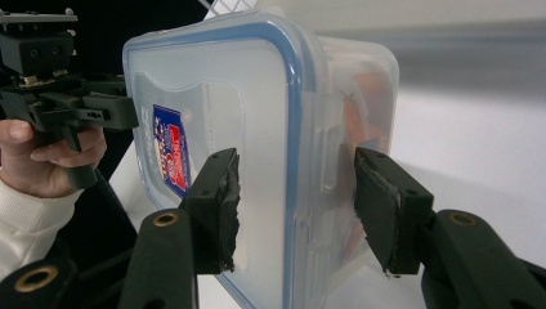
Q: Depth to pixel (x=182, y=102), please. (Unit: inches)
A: 6 in.
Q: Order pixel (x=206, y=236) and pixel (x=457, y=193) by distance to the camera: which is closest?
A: Pixel (x=206, y=236).
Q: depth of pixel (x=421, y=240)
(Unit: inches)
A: 3 in.
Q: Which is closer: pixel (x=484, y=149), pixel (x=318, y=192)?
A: Pixel (x=318, y=192).
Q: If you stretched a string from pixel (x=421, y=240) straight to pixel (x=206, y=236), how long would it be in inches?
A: 2 in.
